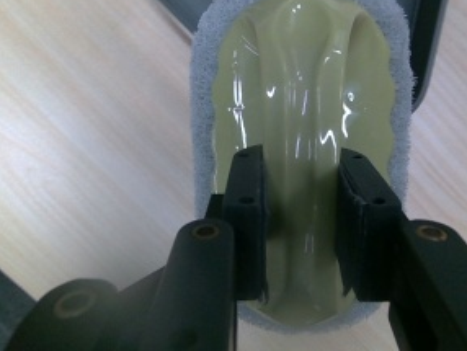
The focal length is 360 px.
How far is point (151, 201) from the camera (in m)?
0.243
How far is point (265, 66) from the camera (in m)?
0.093
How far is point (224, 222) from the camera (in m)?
0.074
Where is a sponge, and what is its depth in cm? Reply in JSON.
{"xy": [284, 64], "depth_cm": 9.2}
